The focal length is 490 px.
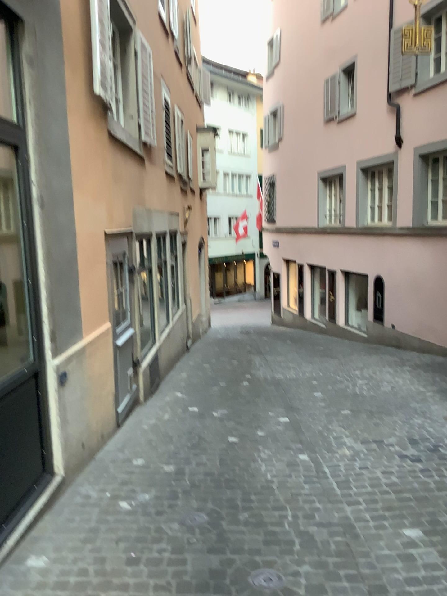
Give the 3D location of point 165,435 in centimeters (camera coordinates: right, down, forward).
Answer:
(-57, 134, 476)

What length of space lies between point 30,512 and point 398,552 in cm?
218

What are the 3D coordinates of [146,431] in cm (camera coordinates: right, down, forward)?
(-77, 133, 490)

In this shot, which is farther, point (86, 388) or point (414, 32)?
point (414, 32)

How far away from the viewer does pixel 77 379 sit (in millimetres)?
3920

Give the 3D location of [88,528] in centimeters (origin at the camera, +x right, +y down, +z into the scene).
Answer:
(-83, 142, 302)

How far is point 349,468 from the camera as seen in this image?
397cm

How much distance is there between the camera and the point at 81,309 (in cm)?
402

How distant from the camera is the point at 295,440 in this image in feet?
15.2

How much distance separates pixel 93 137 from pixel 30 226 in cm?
153

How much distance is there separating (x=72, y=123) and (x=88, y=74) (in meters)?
0.69

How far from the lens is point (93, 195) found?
4.35 metres

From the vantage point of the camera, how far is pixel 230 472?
12.8ft

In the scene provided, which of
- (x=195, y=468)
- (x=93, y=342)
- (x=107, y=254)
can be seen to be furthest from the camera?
(x=107, y=254)

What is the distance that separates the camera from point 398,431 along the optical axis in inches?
188

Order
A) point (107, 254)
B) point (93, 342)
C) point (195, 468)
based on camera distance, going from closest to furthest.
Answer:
point (195, 468) → point (93, 342) → point (107, 254)

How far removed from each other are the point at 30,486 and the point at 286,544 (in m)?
1.62

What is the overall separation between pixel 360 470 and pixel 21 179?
10.7ft

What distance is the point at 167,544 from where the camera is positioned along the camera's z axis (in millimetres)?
2848

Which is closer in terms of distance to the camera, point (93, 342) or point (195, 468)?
point (195, 468)

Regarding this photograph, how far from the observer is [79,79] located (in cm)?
411

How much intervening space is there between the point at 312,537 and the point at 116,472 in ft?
5.47
